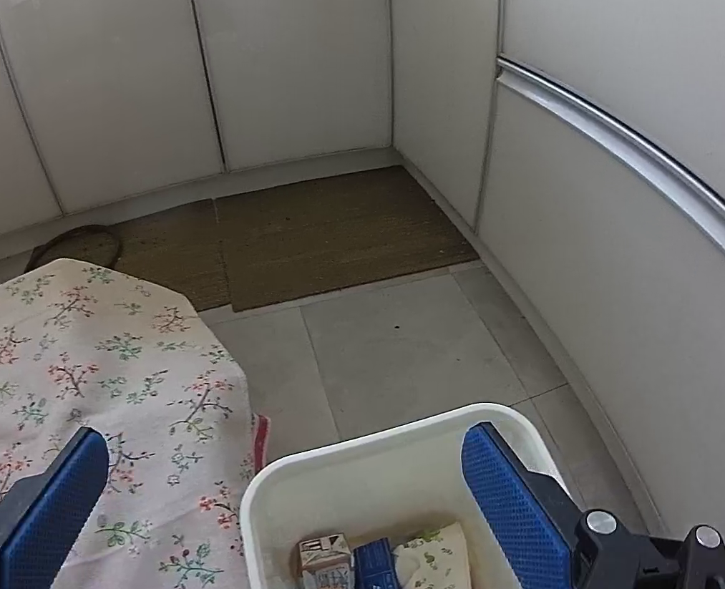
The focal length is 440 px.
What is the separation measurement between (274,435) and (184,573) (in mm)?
359

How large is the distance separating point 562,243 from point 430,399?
29.0 cm

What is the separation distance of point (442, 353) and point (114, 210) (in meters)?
0.79

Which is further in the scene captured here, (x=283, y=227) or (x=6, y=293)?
(x=283, y=227)

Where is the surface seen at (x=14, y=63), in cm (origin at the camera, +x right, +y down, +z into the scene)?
(-65.2, -47.4, 57.5)

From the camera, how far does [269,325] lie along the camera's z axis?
2.387 ft

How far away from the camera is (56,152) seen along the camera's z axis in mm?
739

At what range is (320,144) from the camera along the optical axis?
97.2cm

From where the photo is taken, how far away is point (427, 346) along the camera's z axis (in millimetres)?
702

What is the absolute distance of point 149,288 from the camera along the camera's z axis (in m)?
0.49

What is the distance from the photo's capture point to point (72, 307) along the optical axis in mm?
396

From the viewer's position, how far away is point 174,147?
33.46 inches

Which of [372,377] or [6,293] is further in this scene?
[372,377]

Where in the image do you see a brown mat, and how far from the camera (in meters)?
(338,237), 0.896 meters

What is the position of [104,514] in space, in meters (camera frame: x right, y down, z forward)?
(-0.175, 0.156, 0.242)

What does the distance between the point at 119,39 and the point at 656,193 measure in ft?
2.91

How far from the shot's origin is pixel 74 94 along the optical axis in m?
0.68

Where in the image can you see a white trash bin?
[266, 524]

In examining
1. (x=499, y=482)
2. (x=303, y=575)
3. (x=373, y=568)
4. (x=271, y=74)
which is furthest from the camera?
(x=271, y=74)
